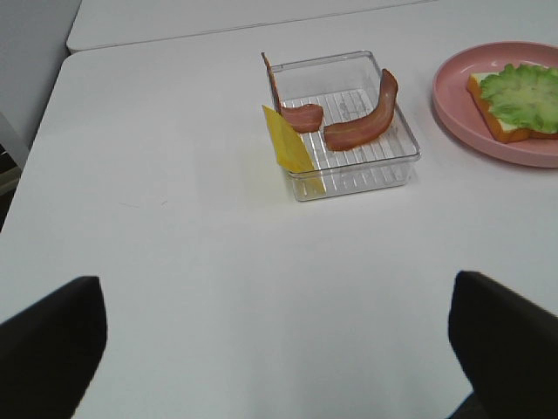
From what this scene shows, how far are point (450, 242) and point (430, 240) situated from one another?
0.02 m

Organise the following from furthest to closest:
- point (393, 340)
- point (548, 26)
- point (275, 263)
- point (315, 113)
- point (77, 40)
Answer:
point (77, 40), point (548, 26), point (315, 113), point (275, 263), point (393, 340)

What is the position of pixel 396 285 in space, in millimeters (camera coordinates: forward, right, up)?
(386, 106, -85)

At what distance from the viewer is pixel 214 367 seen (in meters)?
0.35

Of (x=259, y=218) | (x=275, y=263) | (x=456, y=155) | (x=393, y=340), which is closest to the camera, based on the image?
(x=393, y=340)

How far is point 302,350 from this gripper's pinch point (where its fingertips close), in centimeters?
25.6

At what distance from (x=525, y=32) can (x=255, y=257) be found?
20.22 inches

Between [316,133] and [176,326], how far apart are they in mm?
272

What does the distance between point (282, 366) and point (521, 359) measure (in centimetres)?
28.2

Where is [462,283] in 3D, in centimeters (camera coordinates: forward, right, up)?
(11.4, 4.9, -2.4)

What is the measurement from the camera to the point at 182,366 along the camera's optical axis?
1.165ft

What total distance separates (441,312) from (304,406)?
13.8cm

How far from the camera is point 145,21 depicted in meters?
0.74

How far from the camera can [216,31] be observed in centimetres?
69.6

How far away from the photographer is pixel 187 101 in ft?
1.92

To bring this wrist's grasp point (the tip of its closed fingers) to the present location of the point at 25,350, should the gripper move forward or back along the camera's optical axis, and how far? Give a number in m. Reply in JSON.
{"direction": "back", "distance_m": 0.036}

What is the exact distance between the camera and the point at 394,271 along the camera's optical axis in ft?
1.29

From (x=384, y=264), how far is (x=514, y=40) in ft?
1.20

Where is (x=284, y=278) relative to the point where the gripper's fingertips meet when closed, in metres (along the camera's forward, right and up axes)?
(0.278, 0.007, -0.050)

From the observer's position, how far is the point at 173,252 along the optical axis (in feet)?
1.41

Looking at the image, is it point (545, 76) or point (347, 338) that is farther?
point (545, 76)

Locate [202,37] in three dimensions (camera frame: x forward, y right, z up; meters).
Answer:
(0.685, -0.118, 0.241)

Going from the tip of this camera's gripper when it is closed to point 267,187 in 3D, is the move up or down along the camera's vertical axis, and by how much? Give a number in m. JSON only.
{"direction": "up", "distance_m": 0.035}

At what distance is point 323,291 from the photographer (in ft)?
1.27

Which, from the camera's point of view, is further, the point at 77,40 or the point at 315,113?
the point at 77,40

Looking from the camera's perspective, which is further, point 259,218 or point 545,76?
point 545,76

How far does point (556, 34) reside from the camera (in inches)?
24.02
